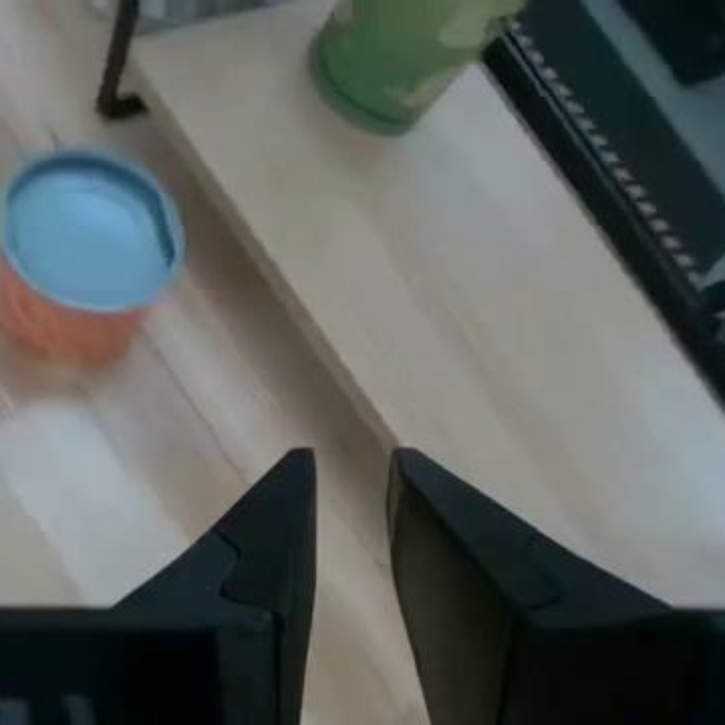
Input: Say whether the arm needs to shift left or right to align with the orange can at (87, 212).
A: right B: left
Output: B
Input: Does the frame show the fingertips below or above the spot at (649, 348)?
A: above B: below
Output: B
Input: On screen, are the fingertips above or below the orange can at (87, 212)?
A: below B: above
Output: A
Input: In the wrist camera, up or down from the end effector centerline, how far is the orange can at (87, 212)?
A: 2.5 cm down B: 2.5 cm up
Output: B
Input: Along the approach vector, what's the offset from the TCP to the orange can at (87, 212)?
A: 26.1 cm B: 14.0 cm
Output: B
